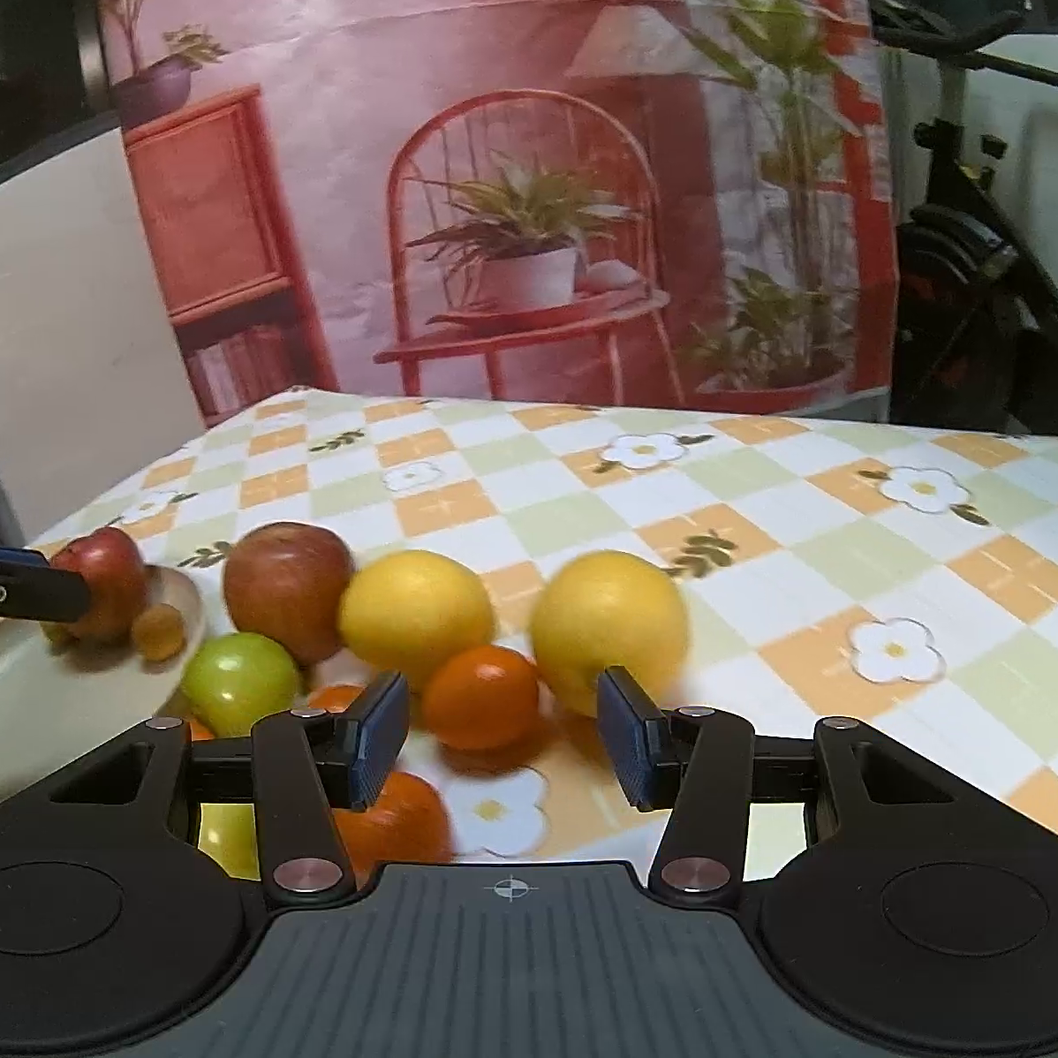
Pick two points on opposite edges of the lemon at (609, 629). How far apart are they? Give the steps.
True size ≈ 5.4 cm
Opposite edges: (532, 653), (687, 606)
Size in the image = √((687 - 532)² + (653 - 606)²) = 162 px
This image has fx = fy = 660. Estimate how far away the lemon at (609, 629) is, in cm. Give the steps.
Depth = focal length · true size / size in the image = 660 · 5.4 / 162 = 22.0 cm
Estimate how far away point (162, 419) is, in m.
1.168
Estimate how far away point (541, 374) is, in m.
1.006
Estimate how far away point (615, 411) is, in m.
0.498
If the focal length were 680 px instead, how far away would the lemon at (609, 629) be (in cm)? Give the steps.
Depth = focal length · true size / size in the image = 680 · 5.4 / 162 = 22.7 cm
